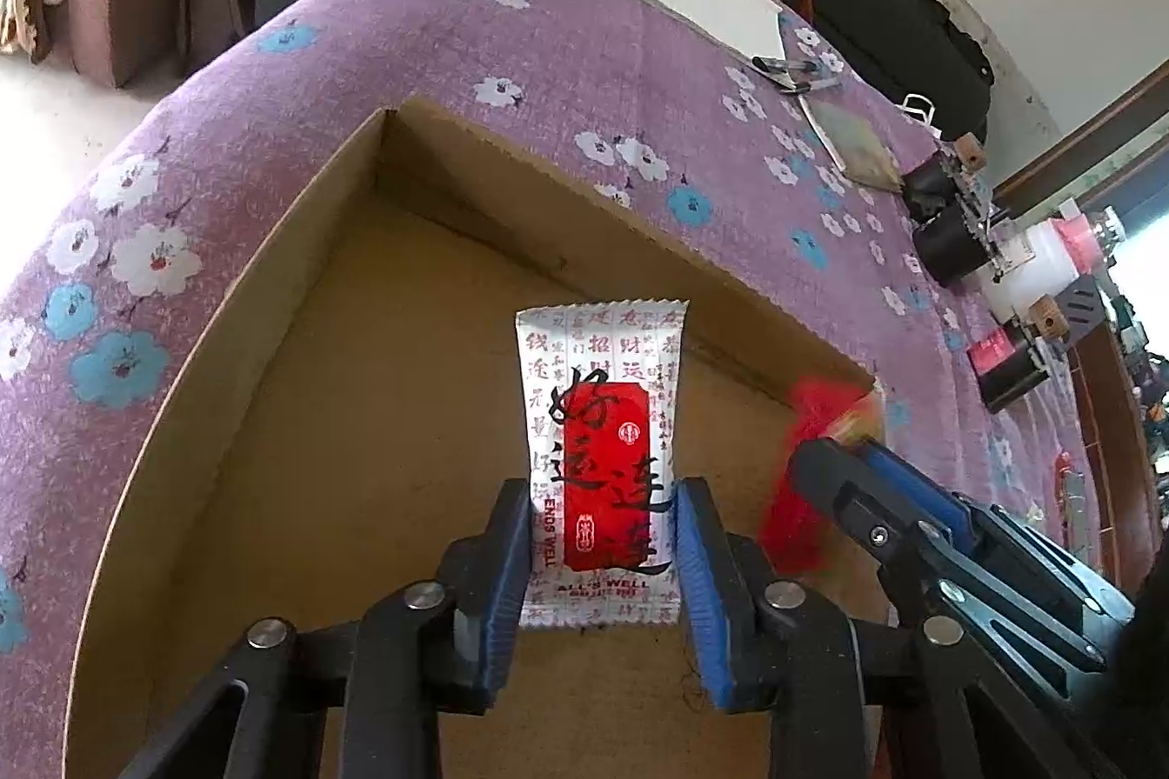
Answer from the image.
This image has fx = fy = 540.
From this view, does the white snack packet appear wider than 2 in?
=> no
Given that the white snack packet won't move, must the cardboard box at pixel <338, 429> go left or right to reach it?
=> right
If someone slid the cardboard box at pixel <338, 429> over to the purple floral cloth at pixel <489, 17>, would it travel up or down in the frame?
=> up
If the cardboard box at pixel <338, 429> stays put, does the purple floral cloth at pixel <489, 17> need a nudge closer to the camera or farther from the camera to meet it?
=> closer
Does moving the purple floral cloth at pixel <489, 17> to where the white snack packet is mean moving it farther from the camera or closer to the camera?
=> closer
